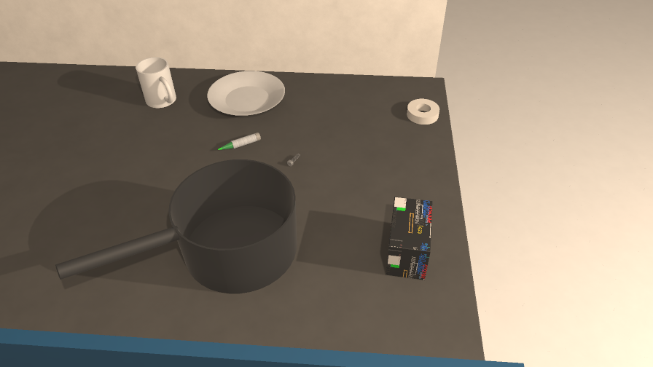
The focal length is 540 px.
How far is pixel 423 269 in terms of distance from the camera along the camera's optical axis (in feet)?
2.831

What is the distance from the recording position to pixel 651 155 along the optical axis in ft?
7.364

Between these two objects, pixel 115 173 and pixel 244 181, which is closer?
pixel 244 181

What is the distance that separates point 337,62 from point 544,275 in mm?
1001

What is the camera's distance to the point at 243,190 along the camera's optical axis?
0.972 metres

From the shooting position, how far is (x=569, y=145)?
2295 millimetres

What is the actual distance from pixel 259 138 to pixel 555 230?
130.1 centimetres

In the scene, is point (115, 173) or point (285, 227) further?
point (115, 173)

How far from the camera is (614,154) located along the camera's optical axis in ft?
7.390

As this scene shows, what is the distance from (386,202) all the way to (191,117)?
0.492 meters

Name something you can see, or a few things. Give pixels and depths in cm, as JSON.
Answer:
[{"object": "box", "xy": [409, 238], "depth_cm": 84.8}, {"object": "marker", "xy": [242, 141], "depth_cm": 111.7}, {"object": "pot", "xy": [221, 221], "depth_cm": 97.1}]

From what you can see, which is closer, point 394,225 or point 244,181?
point 394,225

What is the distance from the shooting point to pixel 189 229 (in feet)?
3.086

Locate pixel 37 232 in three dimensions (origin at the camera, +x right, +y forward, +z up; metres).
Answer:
(-0.517, 0.961, -0.088)

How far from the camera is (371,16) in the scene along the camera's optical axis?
1436mm

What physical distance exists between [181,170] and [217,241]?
0.214 meters

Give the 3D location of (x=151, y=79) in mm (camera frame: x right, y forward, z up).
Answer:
(-381, 1174, 227)

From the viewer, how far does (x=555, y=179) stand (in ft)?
7.036
